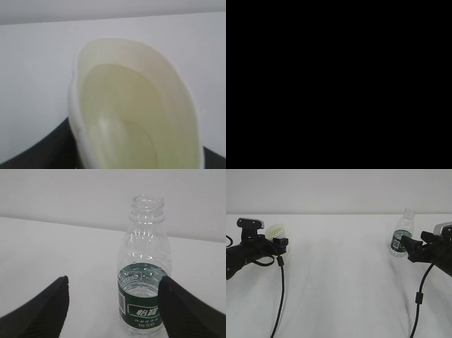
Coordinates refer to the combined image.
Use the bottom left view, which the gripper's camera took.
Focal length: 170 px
Question: How far is the surface at <108, 296> to the bottle seen at <144, 285>?
Answer: Approximately 0.122 m

Question: What distance separates the surface at <104, 185> from the surface at <206, 258>?
Answer: Approximately 0.304 m

Question: How far is the bottle seen at <144, 285> from where the picture was taken?
Answer: Approximately 0.183 m

Question: Quick check: how far is the surface at <206, 299> from the surface at <169, 178>?
Answer: Approximately 0.269 m

Question: I want to know how far the surface at <220, 195> is from the surface at <22, 292>.
Answer: Approximately 0.443 m

